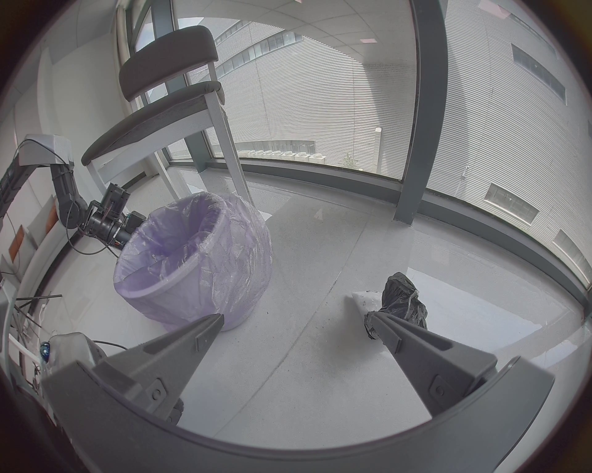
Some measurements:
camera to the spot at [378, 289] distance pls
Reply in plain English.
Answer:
I'd estimate 319 millimetres.
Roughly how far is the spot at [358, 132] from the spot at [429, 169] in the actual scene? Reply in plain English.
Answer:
293 millimetres or so.
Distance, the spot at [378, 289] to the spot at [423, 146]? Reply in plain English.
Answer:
It comes to 348 millimetres.
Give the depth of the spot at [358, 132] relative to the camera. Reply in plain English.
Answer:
Approximately 477 millimetres.
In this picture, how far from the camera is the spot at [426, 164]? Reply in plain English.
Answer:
About 294 millimetres.
